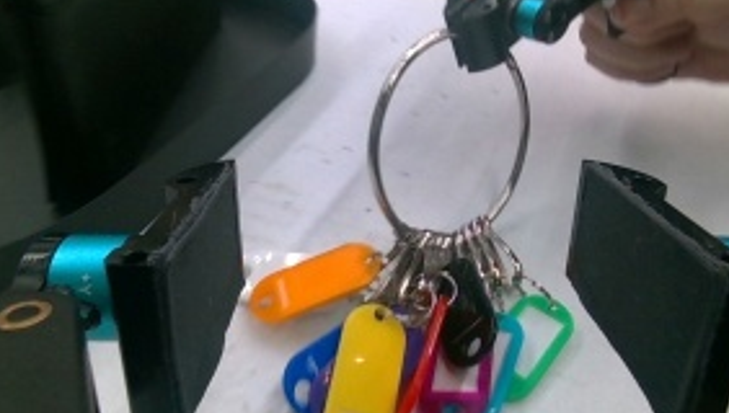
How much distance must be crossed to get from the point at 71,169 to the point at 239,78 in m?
0.132

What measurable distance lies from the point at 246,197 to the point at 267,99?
0.218 feet

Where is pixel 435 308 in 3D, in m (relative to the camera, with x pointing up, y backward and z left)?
(-0.034, -0.187, -0.023)

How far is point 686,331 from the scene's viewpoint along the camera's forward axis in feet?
0.249

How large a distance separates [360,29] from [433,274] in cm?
24.3

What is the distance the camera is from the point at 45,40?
17.8 cm

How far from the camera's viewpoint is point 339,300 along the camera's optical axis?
196 mm

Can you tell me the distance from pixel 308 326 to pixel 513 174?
0.123m

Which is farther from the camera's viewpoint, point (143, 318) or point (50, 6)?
point (50, 6)

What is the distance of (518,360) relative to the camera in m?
0.197

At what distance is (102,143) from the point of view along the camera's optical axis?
22.0cm

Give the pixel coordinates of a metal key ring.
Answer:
(373, 148)

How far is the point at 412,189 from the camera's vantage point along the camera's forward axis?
0.261m

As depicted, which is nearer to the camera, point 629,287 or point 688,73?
point 629,287

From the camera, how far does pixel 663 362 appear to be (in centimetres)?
8.1

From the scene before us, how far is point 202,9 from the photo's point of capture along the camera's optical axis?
32.5 cm

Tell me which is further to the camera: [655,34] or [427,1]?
[427,1]

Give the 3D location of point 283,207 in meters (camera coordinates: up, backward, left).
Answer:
(0.000, -0.244, 0.035)
